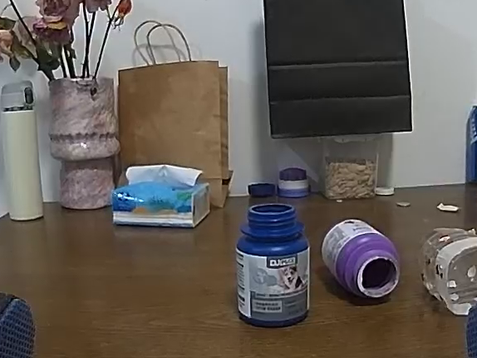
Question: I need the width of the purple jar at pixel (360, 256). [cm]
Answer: 6.0 cm

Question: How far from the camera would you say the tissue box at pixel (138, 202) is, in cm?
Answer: 76.6 cm

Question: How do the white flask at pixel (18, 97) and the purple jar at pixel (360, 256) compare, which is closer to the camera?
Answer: The purple jar

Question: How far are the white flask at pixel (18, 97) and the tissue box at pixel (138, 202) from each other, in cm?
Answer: 27.6 cm

